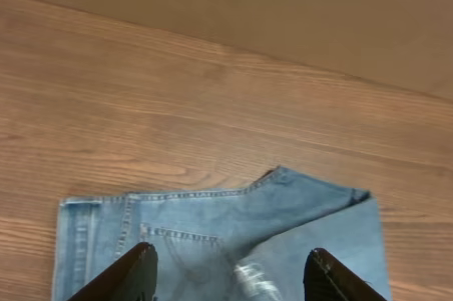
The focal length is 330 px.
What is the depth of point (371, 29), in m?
0.526
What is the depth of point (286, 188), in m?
0.550
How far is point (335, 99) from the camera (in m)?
0.634
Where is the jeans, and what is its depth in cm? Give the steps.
Position in the image: (234, 237)
Endpoints: (57, 246), (383, 244)
Apparent size = sqrt((383 - 57)^2 + (246 - 244)^2) = 326 px
True size: about 50.4 cm
Distance from the camera = focal length * true size / apparent size = 330 * 50.4 / 326 = 51.0 cm
